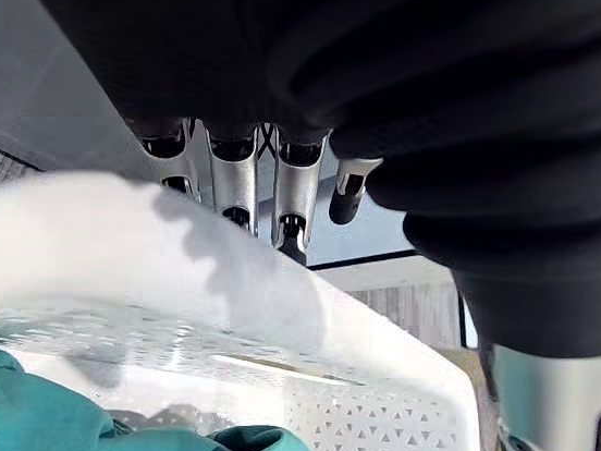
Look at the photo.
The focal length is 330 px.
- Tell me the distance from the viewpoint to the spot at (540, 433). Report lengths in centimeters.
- about 9.9 centimeters
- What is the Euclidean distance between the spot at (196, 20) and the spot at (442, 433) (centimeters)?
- about 24.7 centimeters
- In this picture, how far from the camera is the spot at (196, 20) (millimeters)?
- about 49 millimeters
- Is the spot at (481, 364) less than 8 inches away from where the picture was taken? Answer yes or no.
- yes
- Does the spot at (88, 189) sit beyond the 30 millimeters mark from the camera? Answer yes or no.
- yes
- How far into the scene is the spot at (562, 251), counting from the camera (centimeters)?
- about 5.1 centimeters
